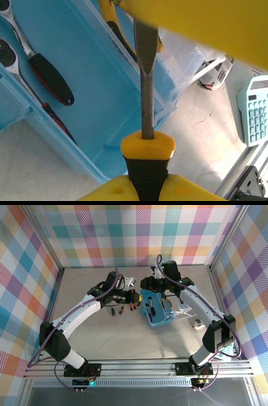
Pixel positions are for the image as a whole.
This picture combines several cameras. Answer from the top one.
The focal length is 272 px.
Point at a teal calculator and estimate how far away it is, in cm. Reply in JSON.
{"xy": [257, 107], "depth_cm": 57.1}
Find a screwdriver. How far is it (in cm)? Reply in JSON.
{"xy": [147, 155], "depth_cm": 8.3}
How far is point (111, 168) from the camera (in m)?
0.288
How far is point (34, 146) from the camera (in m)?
0.291
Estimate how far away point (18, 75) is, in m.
0.279
